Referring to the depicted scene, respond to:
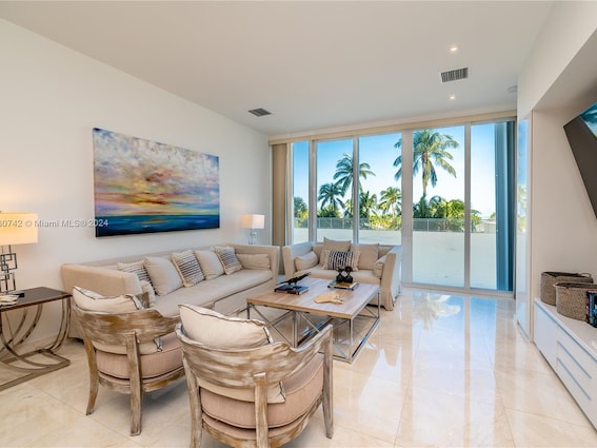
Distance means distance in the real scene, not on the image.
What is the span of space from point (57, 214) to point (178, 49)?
2049mm

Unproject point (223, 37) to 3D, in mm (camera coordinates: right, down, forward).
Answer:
(-698, -1762, 2772)

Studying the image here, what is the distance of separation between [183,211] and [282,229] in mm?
2294

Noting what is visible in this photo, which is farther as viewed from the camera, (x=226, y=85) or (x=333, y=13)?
(x=226, y=85)

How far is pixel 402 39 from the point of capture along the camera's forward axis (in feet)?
8.94

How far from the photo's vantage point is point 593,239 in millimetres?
2572

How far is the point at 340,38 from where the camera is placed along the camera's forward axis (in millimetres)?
2740

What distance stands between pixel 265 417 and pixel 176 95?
4.17 meters

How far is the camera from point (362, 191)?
5.42 meters

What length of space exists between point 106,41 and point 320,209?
4.00m

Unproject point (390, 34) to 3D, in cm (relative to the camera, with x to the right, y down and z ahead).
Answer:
(86, -176, 266)

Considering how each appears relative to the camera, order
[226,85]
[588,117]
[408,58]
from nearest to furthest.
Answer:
[588,117] < [408,58] < [226,85]

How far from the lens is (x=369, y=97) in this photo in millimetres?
4083

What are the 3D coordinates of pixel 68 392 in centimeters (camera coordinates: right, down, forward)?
(-168, 124, 221)

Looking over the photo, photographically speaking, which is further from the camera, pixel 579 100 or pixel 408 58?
pixel 408 58

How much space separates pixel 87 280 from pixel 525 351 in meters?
4.15

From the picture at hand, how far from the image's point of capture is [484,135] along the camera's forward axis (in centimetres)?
451

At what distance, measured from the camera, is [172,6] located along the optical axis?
94.0 inches

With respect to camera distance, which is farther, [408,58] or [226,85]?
[226,85]

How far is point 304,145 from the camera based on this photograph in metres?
5.98

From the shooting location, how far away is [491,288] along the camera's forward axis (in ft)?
14.8

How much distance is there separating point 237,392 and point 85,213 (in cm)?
285

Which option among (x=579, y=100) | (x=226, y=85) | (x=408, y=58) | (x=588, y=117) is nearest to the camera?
(x=588, y=117)
